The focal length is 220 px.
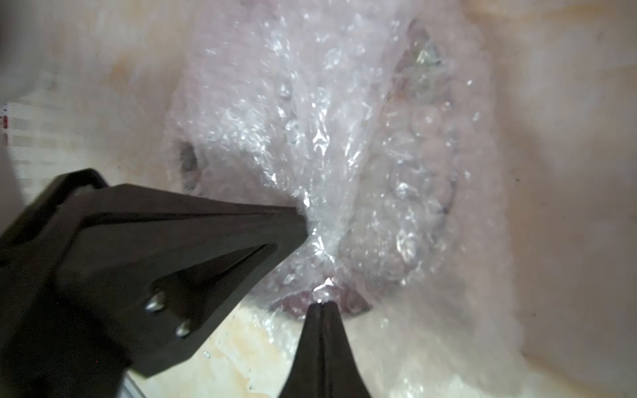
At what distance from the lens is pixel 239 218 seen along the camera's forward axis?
9.2 cm

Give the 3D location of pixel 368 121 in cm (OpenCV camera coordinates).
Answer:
(1.9, -2.7, 8.8)

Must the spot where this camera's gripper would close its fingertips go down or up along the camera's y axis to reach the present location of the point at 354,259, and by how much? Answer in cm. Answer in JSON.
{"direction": "up", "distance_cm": 2.3}

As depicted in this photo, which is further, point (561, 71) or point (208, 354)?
point (208, 354)

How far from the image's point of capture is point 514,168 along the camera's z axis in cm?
9.0

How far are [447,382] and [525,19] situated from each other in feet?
0.49

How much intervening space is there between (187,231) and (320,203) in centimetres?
5.3

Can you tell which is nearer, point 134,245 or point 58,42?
point 134,245

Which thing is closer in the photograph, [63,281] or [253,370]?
[63,281]

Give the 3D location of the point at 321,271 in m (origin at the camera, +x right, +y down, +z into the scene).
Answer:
(0.001, 0.035, 0.111)

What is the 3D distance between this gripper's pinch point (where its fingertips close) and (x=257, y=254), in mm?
40

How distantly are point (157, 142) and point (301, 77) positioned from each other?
177mm

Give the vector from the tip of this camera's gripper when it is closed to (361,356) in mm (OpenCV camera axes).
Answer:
(22, 27, 21)

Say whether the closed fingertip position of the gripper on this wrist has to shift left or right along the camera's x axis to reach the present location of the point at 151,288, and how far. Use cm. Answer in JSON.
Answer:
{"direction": "left", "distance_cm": 6.0}

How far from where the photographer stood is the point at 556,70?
0.274ft

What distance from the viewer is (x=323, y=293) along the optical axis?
115 millimetres

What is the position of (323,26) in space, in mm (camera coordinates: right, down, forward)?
(2, -59, 83)

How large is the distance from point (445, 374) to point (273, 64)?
0.498ft

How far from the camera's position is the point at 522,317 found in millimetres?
92

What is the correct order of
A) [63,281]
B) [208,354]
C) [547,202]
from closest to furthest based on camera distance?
[63,281]
[547,202]
[208,354]

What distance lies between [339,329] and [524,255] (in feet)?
0.26

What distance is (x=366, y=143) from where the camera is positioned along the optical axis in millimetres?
91

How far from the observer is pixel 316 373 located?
0.202 ft

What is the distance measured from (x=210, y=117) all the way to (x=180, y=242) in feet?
0.19

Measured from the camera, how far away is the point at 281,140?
100 millimetres

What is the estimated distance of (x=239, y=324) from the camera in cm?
16.7

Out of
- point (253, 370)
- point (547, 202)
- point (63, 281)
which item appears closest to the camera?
point (63, 281)
